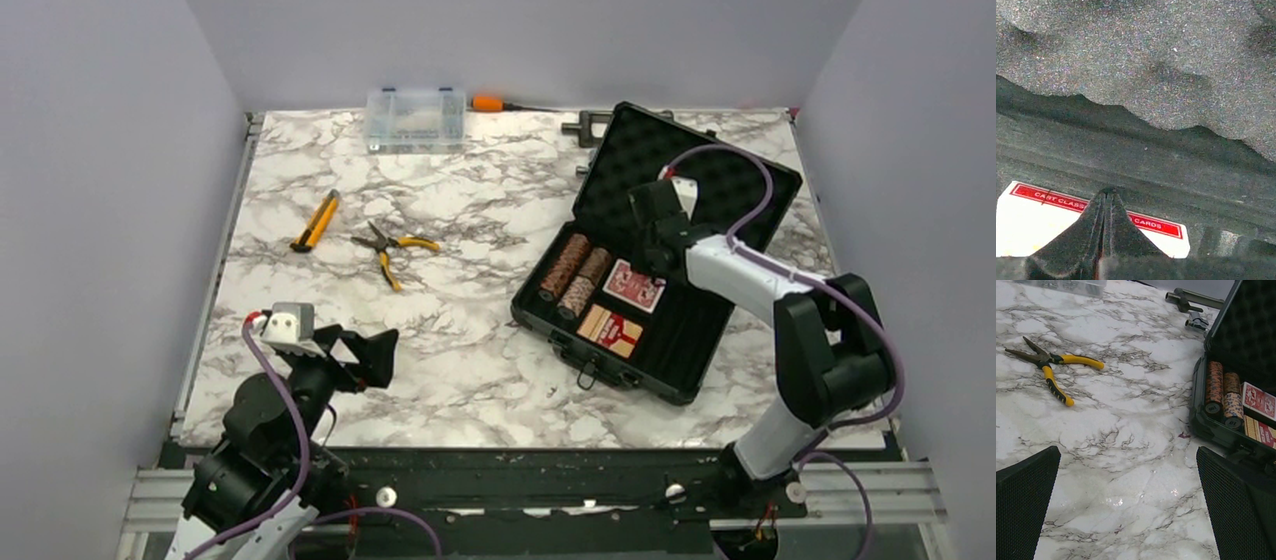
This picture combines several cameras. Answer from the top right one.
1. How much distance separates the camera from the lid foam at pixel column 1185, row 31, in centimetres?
9.8 cm
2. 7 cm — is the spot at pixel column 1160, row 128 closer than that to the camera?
Nope
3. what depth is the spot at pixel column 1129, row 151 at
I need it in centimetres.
12.3 cm
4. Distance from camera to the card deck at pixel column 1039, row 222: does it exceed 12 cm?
Yep
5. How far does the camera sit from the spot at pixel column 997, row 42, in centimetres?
11.5 cm
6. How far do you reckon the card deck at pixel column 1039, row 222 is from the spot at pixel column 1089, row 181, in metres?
0.033 m
